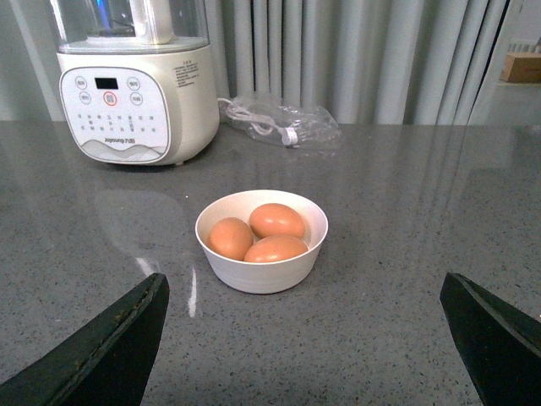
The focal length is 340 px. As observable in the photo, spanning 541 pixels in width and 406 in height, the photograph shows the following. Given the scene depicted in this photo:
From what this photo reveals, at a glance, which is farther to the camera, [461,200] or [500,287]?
[461,200]

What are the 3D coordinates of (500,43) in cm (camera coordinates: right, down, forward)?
(43.1, -30.9, 62.8)

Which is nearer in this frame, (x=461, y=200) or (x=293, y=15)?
(x=461, y=200)

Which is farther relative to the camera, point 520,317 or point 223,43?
point 223,43

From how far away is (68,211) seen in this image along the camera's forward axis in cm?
41.4

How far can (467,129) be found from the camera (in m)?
0.698

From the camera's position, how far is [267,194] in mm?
352

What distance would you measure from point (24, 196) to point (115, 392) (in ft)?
1.587

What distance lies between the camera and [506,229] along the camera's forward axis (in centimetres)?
37.4

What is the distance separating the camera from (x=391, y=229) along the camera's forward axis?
0.377 m

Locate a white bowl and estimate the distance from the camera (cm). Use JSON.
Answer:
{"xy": [263, 274], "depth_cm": 26.4}

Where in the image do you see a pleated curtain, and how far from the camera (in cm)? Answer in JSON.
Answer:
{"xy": [380, 59], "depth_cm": 67.9}

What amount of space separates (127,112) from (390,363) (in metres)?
0.423

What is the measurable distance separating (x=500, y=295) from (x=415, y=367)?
0.390 feet

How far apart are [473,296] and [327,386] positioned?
0.163m

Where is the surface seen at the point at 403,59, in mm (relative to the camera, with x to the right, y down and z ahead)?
(258, -288, 652)

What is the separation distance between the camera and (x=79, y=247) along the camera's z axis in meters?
0.350

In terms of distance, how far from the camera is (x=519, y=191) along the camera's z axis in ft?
1.492

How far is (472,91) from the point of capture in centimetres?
67.7
